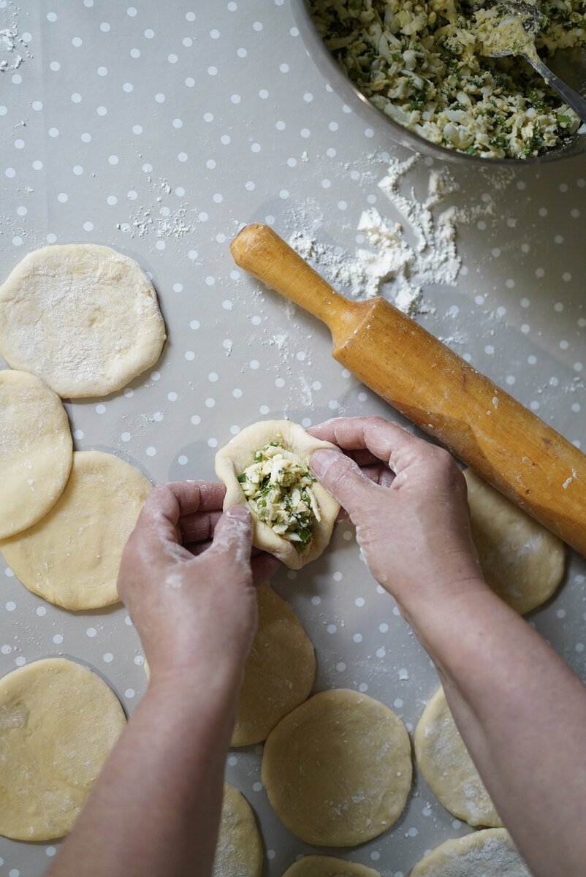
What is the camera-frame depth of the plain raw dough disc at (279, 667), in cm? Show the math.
Opposite edges: (268, 586), (239, 748)
Actual size across the view ≈ 11.0 cm
Size in the image = √((268 − 239)² + (748 − 586)²) = 165 px
Focal length ≈ 1160 px
Distance = focal length × actual size / size in the image = 1160 × 11.0 / 165 = 77.3 cm
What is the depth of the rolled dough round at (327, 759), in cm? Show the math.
Opposite edges: (336, 689), (336, 848)
Actual size across the view ≈ 10.6 cm
Size in the image = 848 − 689 = 159 px
Distance = focal length × actual size / size in the image = 1160 × 10.6 / 159 = 77.3 cm
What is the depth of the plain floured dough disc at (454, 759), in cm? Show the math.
Opposite edges: (436, 691), (497, 827)
Actual size across the view ≈ 10.1 cm
Size in the image = √((497 − 436)² + (827 − 691)²) = 149 px
Distance = focal length × actual size / size in the image = 1160 × 10.1 / 149 = 78.6 cm
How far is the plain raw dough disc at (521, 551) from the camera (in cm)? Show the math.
Opposite edges: (465, 470), (528, 613)
Actual size across the view ≈ 10.7 cm
Size in the image = √((528 − 465)² + (613 − 470)²) = 156 px
Distance = focal length × actual size / size in the image = 1160 × 10.7 / 156 = 79.6 cm
